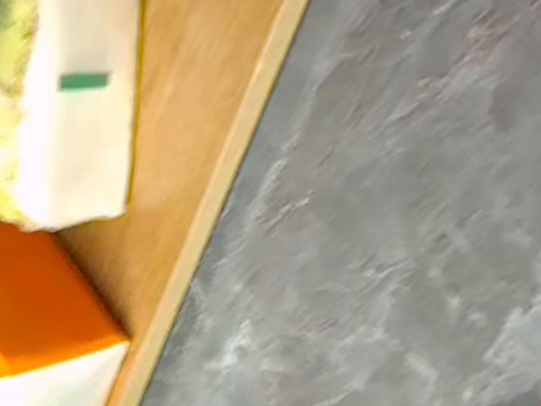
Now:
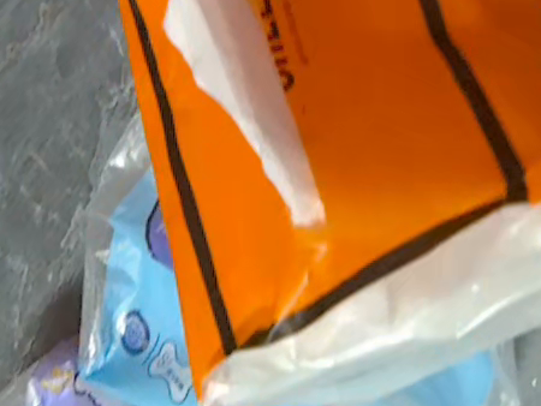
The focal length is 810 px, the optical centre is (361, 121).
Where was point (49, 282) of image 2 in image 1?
[466, 401]
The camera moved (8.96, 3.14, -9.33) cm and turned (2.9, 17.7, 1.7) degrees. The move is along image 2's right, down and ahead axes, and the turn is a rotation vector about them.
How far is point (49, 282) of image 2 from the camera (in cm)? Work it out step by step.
In image 1: (466, 401)
Lens distortion: small, but non-square pixels can throw off triangulation
Depth ≈ 34.4 cm
